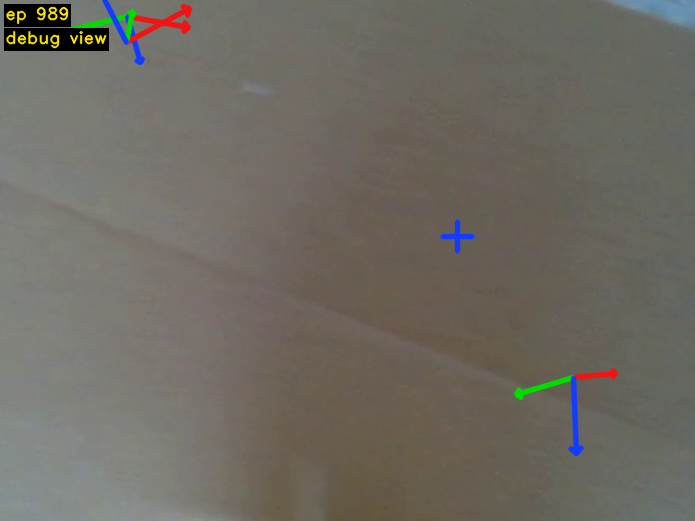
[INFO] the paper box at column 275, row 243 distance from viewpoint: 4 inches
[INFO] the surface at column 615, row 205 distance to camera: 4 inches
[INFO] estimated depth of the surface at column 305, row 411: 4 inches
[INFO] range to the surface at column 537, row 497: 4 inches
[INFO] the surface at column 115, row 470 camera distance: 4 inches
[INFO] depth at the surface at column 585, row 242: 4 inches
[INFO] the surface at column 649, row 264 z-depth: 4 inches
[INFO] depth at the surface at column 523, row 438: 4 inches
